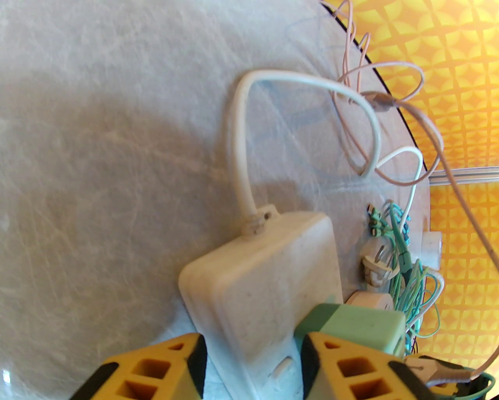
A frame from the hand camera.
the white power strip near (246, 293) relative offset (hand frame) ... 0.5 cm right, 1.6 cm up, 0.4 cm forward
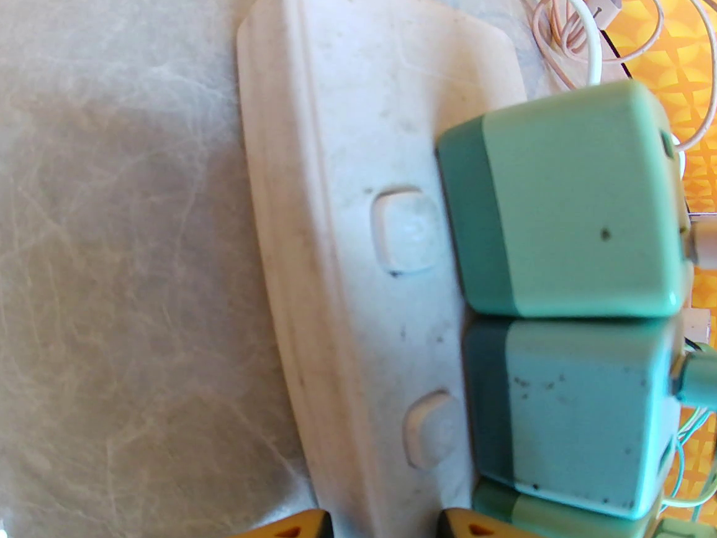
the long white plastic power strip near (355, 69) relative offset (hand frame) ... 0.3 cm right, 9.2 cm up, 1.9 cm forward
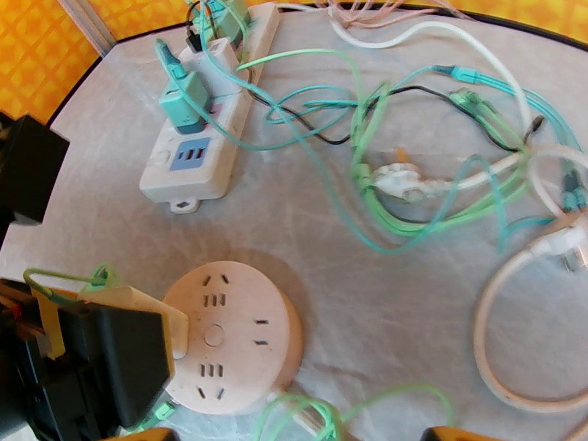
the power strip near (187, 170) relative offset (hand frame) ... 8.5 cm left, 1.3 cm up, 23.0 cm forward
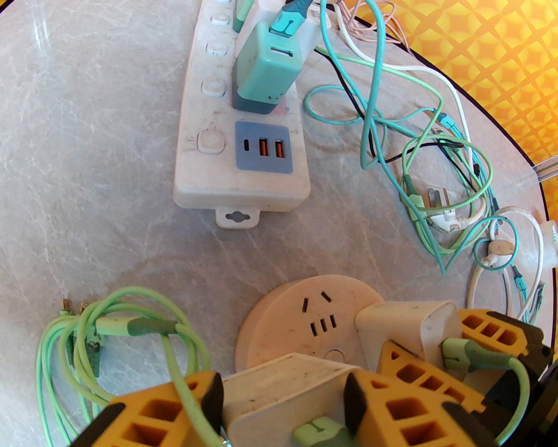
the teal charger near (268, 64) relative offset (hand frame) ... 0.5 cm right, 9.9 cm up, 8.9 cm forward
